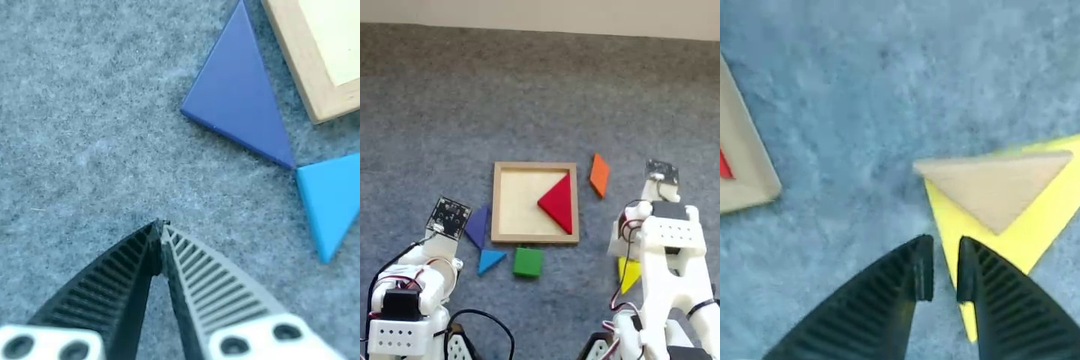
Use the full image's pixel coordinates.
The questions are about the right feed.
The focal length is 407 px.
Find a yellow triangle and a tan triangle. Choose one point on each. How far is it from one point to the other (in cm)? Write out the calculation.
Yellow triangle: at (1058, 198), depth ≈ 13.6 cm
Tan triangle: at (996, 185), depth ≈ 12.9 cm
Gap in the image plane ≈ 2.2 cm
Depth gap = 13.6 − 12.9 = 0.7 cm
Distance = √(gap in the image plane² + depth gap²) = √(2.2² + 0.7²) = 2.3 cm
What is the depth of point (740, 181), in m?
0.136
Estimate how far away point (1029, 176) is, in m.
0.128
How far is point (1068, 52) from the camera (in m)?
0.124
